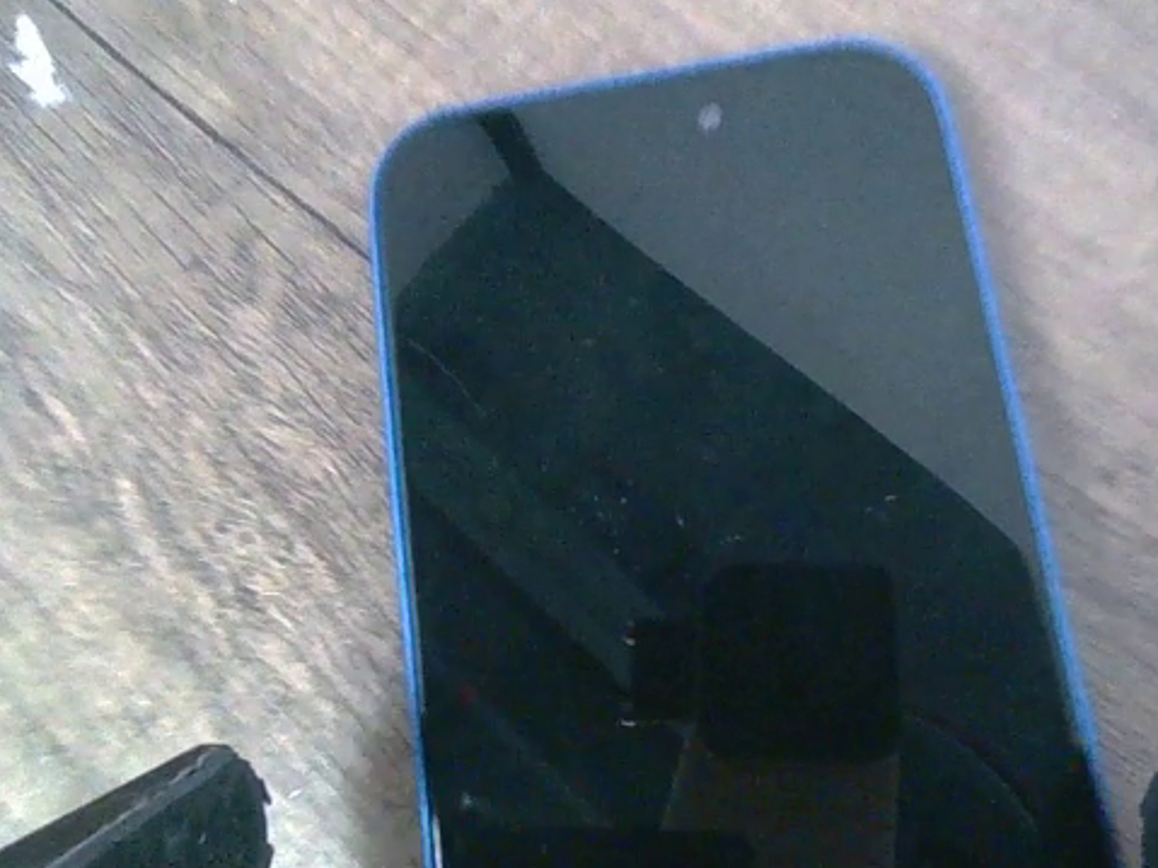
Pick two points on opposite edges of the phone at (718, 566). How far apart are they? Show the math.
Real size ≈ 7.2 cm
Endpoints: (401, 596), (1046, 537)
Size in the image = sqrt((1046 - 401)^2 + (596 - 537)^2) = 648 px
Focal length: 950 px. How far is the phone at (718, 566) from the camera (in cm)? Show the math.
Distance = focal length * real size / size in the image = 950 * 7.2 / 648 = 10.6 cm
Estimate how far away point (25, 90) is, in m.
0.133
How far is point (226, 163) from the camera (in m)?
0.128
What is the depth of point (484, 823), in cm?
9.9
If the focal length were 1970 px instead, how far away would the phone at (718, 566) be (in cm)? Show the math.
Distance = focal length * real size / size in the image = 1970 * 7.2 / 648 = 21.9 cm
